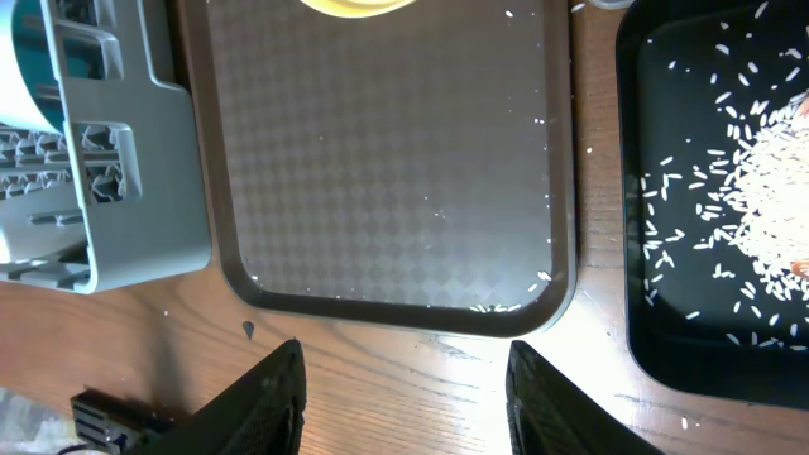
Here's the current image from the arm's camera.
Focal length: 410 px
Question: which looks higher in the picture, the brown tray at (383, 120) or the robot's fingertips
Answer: The brown tray at (383, 120).

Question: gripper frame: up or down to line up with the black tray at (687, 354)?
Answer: Down.

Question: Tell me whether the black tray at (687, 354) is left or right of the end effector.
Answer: Right.

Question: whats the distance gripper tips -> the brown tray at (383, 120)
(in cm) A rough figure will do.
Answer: ~22 centimeters.

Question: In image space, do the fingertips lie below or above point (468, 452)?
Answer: Above.

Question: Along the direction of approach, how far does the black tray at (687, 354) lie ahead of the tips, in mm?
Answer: ~98 millimeters.

